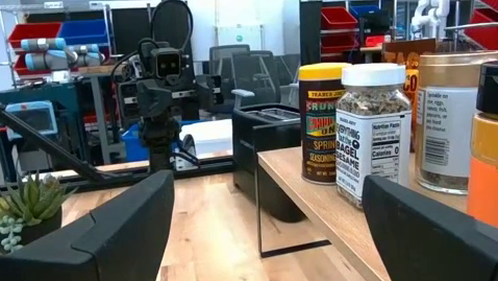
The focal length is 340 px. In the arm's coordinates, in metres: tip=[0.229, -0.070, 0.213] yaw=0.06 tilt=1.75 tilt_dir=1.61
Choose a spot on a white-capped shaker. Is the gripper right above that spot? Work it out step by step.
White-capped shaker: pixel (371, 133)
Going straight down, the gripper lands: below the picture
Offset right in the picture ≈ 0.082 m
Offset up in the picture ≈ 0.128 m
Picture right, in the arm's axes = (cos(yaw), sin(yaw)) = (cos(0.06), sin(0.06)) = (0.998, 0.060)
Picture up, in the arm's axes = (-sin(yaw), cos(yaw)) = (-0.060, 0.998)
Move = offset right × picture right + offset up × picture up = 0.082 × (0.998, 0.060) + 0.128 × (-0.060, 0.998) = (0.074, 0.133) m
New position = tip + move = (0.229, -0.070) + (0.074, 0.133) = (0.303, 0.063) m
Length of the move = √(0.074² + 0.133²) = 0.152 m
Lined up (within 0.02 m)? 0.152 ≥ 0.02, so no
